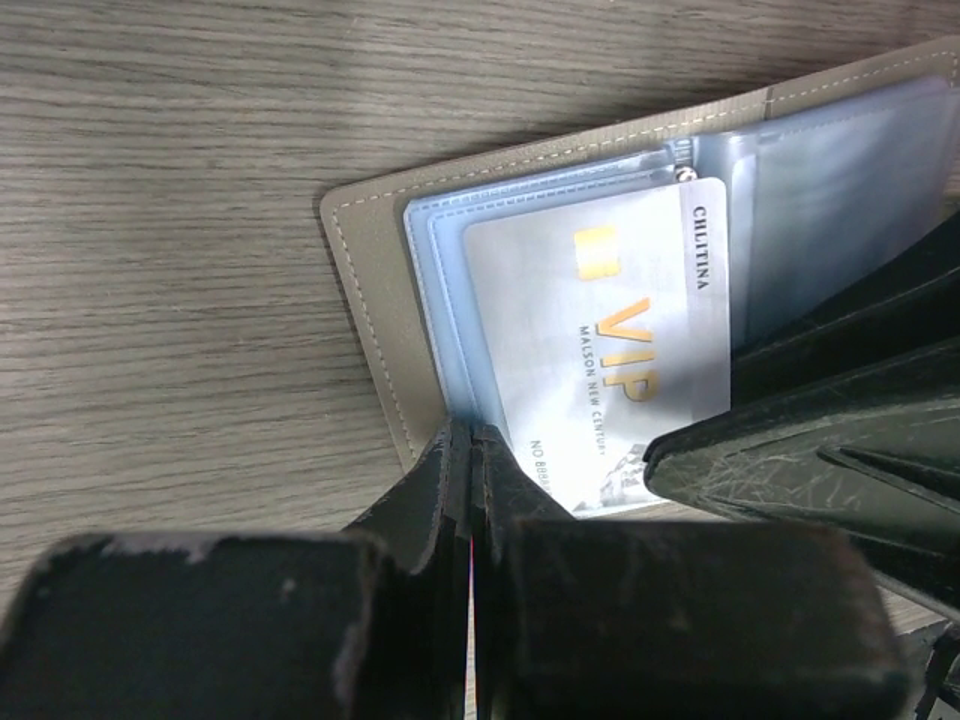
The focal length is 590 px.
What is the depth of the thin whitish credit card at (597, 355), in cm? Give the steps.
Physical size ≈ 6.0 cm
Opposite edges: (495, 376), (728, 329)
Size in the image = sqrt((728 - 495)^2 + (376 - 329)^2) = 238 px
Depth = focal length * physical size / size in the image = 590 * 6.0 / 238 = 14.9 cm
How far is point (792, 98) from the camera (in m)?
0.15
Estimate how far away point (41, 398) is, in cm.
11.8
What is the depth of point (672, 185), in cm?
13.6
